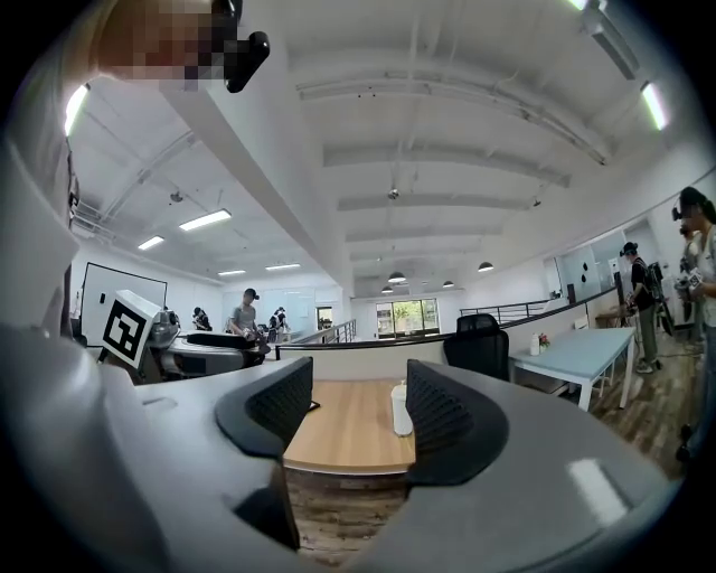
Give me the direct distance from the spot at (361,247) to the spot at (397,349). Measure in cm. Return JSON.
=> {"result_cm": 497.6}
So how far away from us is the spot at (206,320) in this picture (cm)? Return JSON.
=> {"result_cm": 325.5}
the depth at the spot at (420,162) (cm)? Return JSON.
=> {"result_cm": 245.5}
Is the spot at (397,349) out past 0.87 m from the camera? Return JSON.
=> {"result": true}
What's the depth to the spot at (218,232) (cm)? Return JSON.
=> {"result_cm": 398.9}
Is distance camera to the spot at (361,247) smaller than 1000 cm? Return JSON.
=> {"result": true}
